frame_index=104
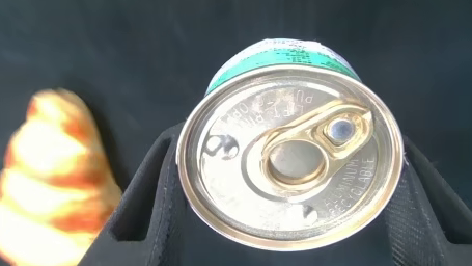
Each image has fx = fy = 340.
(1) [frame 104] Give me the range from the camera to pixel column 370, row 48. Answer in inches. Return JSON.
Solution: {"answer_in": 7.1}
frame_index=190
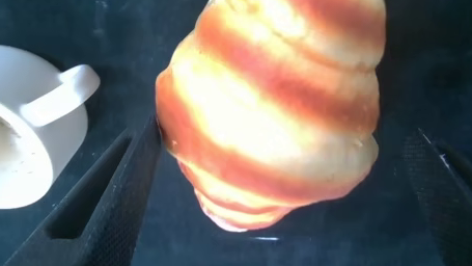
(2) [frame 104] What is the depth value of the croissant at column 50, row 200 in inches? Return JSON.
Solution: {"answer_in": 7.7}
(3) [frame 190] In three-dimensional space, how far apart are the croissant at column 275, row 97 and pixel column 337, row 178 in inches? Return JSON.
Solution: {"answer_in": 1.2}
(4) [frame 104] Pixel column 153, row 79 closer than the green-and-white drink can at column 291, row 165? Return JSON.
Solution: {"answer": false}
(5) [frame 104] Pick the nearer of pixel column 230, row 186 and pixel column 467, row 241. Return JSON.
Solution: {"answer": "pixel column 467, row 241"}
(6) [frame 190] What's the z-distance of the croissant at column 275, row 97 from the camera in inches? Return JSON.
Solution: {"answer_in": 3.4}
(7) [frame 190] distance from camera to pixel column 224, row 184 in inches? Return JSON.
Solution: {"answer_in": 4.1}
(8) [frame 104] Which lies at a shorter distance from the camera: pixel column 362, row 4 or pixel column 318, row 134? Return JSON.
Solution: {"answer": "pixel column 318, row 134"}
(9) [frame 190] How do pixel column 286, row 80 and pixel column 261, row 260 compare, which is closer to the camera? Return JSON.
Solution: {"answer": "pixel column 286, row 80"}
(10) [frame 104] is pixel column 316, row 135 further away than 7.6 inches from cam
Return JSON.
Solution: {"answer": false}
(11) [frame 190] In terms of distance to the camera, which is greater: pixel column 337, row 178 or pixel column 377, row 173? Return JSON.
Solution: {"answer": "pixel column 377, row 173"}
